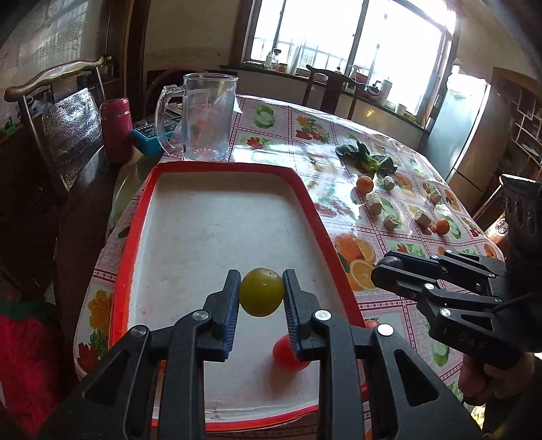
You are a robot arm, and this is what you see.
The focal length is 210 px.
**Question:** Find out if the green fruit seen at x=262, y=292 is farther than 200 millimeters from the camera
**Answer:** no

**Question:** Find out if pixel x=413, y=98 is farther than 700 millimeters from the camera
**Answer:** yes

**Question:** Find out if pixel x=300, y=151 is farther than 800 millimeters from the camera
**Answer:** no

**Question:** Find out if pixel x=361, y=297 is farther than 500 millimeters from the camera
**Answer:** no

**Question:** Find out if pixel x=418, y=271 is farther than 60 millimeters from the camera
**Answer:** yes

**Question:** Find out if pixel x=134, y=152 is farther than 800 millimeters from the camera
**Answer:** no

